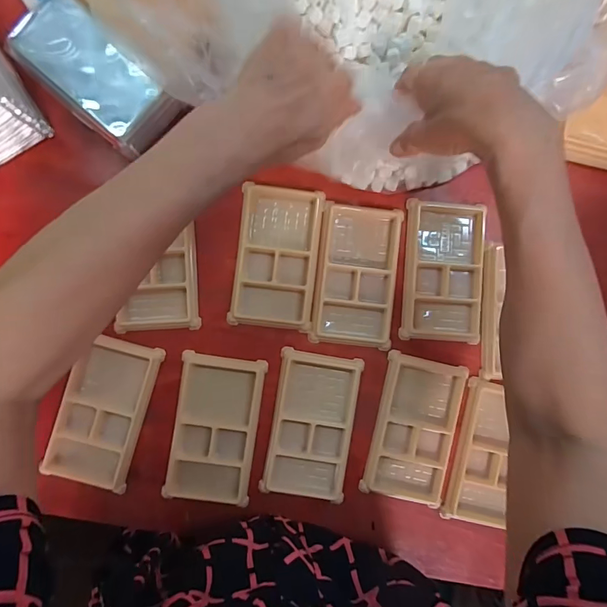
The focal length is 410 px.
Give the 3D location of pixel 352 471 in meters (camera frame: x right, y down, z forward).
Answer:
(0.048, 0.165, 0.397)

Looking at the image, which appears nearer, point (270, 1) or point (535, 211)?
point (535, 211)

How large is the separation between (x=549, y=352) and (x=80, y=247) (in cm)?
28.4

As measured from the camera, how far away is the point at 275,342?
0.398m

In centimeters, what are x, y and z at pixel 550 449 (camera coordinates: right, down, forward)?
(16.3, 9.6, 26.8)

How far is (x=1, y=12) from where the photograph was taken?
39.4 centimetres

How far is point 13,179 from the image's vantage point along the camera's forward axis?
38.8cm

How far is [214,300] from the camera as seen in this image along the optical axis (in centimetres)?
39.8

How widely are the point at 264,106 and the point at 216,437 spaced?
290mm

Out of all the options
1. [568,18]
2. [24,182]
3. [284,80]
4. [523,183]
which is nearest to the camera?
[523,183]

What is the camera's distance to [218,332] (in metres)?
0.394

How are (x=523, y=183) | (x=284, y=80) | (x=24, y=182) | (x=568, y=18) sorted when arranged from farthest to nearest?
1. (x=24, y=182)
2. (x=568, y=18)
3. (x=284, y=80)
4. (x=523, y=183)

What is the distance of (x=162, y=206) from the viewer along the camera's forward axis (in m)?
0.228

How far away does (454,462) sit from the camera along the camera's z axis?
40.0 centimetres

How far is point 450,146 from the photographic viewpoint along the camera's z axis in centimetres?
27.3

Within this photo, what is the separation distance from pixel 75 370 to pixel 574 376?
0.406 meters

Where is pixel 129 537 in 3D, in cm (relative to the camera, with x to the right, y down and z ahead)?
(-18.7, 25.1, 43.3)

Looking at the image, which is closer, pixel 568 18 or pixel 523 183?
pixel 523 183

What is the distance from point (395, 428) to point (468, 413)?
7.2cm

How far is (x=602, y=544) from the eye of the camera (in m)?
0.218

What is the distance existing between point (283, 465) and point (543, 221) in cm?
30.0

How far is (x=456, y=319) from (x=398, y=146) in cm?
18.0
